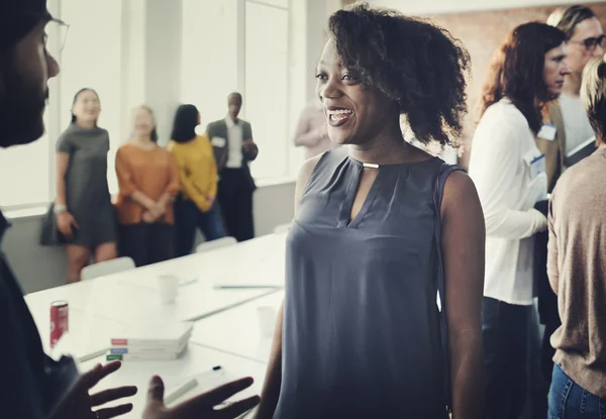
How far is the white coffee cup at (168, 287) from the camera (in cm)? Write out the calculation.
Edge pixels: (167, 274), (167, 304)
Physical span ≈ 12.6 cm
Span in pixels = 304 - 274 = 30 px
Focal length ≈ 580 px
Distance = focal length * physical span / span in pixels = 580 * 12.6 / 30 = 243.6 cm
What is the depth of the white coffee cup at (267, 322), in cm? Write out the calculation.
Edge pixels: (266, 305), (266, 338)
Physical span ≈ 11.8 cm
Span in pixels = 338 - 305 = 33 px
Distance = focal length * physical span / span in pixels = 580 * 11.8 / 33 = 207.4 cm
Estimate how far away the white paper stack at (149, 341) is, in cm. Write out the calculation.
Edge pixels: (110, 341), (188, 341)
Physical span ≈ 24.9 cm
Span in pixels = 188 - 110 = 78 px
Distance = focal length * physical span / span in pixels = 580 * 24.9 / 78 = 185.2 cm
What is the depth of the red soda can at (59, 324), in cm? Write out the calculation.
Edge pixels: (53, 301), (53, 348)
Physical span ≈ 15.8 cm
Span in pixels = 348 - 301 = 47 px
Distance = focal length * physical span / span in pixels = 580 * 15.8 / 47 = 195.0 cm
